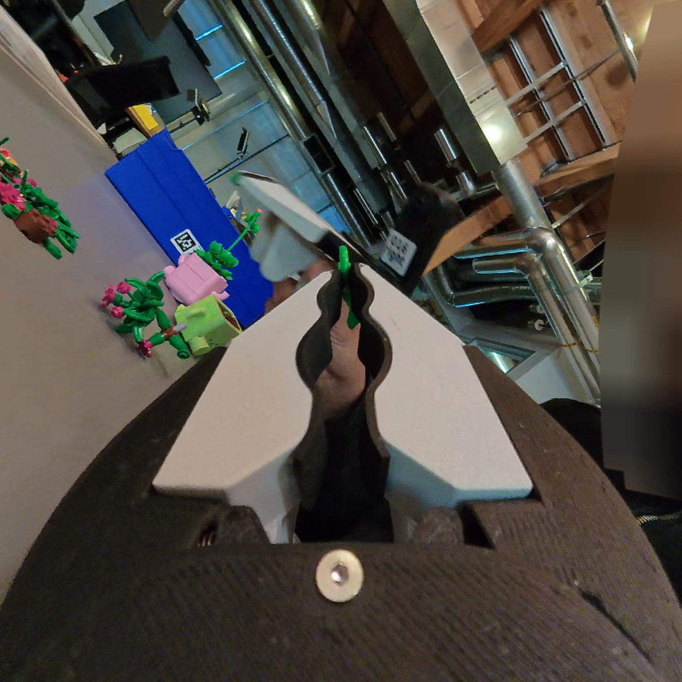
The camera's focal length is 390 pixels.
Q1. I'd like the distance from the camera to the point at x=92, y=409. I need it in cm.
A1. 17.1

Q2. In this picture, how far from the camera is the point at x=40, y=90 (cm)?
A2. 46.6

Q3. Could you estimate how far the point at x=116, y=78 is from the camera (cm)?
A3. 187.5

